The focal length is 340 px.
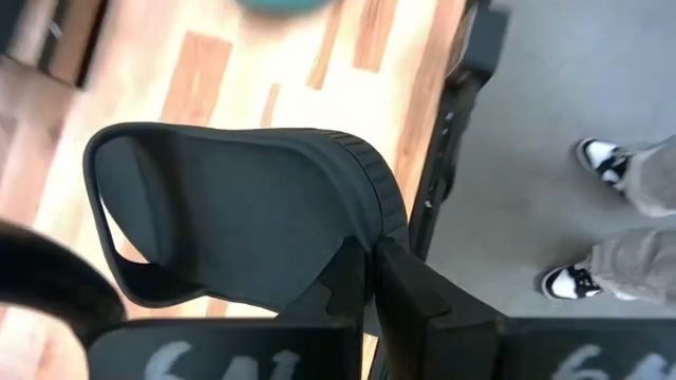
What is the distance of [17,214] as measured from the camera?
1.038 feet

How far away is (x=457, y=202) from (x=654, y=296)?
1.634 feet

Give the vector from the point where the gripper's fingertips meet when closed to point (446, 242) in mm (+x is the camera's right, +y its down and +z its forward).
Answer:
(319, 134, 953)

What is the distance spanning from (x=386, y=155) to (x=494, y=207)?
88.5cm

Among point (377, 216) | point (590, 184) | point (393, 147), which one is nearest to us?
point (377, 216)

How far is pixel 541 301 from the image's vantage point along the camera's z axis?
102.6cm

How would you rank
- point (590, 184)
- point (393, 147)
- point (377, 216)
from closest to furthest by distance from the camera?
point (377, 216)
point (393, 147)
point (590, 184)

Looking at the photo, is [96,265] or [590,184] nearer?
[96,265]

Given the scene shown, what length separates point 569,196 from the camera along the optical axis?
1038 mm

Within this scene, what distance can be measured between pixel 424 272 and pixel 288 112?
0.817 ft

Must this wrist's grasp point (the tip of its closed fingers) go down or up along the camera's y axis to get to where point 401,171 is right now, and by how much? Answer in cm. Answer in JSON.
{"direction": "up", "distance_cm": 3.7}

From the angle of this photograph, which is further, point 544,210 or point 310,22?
point 544,210

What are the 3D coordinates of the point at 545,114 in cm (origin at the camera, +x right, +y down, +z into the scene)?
(64.3, -24.7, 106.5)

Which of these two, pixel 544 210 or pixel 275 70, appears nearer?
pixel 275 70

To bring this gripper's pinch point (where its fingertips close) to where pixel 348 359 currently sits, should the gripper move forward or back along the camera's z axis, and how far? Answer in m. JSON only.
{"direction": "back", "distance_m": 0.074}

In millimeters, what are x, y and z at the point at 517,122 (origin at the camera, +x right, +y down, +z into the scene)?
(556, -221, 1071)

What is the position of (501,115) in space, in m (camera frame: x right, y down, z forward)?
(0.509, -0.245, 1.078)

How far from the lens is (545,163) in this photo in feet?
3.453

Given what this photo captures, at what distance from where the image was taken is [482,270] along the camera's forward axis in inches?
41.26

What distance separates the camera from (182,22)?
31.4cm

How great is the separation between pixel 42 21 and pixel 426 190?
33.8 cm

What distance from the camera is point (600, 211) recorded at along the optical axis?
102.6cm

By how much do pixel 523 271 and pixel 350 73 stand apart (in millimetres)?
983

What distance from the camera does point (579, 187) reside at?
1.037 meters

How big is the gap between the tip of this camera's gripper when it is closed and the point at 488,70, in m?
0.188

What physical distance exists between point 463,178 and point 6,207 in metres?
1.029

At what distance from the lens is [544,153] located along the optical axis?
3.462ft
